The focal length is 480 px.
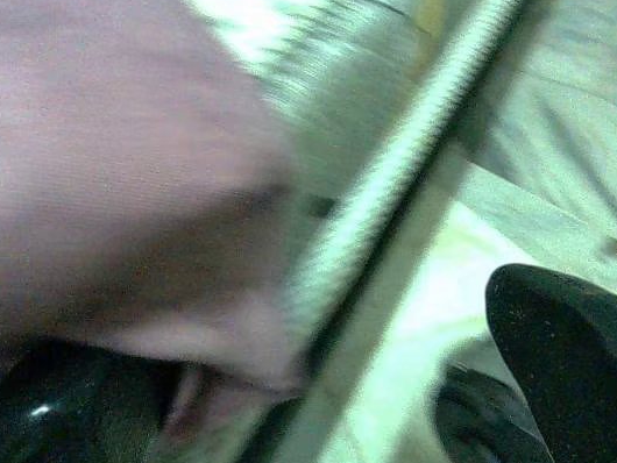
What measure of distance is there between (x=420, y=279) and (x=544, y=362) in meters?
0.623

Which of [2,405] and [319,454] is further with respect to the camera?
[319,454]

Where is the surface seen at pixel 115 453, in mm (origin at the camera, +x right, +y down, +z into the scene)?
(-28, 32, 67)

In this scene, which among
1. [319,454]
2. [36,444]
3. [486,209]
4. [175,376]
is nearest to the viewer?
[36,444]

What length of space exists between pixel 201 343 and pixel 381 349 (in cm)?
59.3

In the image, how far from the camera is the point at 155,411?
0.245 ft

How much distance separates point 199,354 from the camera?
0.232 ft

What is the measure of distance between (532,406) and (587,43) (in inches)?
37.00

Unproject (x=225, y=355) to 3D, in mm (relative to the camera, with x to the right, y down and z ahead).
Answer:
(-13, 20, 75)

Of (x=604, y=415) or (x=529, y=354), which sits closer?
(x=604, y=415)

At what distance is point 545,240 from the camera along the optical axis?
0.706 meters

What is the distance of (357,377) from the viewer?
2.021 ft

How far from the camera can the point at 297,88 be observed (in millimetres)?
161

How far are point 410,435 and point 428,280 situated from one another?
217 millimetres

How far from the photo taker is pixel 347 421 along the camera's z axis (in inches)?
23.25

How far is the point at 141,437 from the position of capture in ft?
0.238

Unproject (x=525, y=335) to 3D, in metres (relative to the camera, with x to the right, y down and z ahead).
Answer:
(0.039, 0.019, 0.085)

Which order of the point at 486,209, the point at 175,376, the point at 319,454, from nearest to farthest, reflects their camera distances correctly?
the point at 175,376 → the point at 319,454 → the point at 486,209

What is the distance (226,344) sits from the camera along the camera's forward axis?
0.246ft

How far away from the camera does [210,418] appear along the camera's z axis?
82 mm

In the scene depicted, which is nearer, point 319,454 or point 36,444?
point 36,444

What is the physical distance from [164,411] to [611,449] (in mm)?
66
